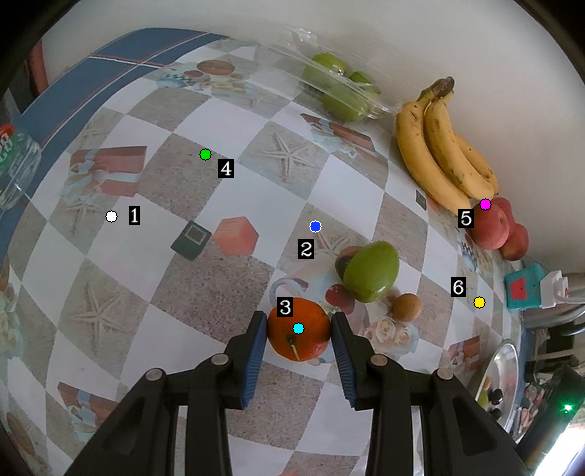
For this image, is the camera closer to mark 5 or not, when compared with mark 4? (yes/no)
no
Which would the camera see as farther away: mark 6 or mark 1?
mark 6
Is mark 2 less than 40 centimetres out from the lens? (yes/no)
yes
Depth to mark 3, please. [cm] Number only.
10.4
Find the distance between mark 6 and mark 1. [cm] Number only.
41.5
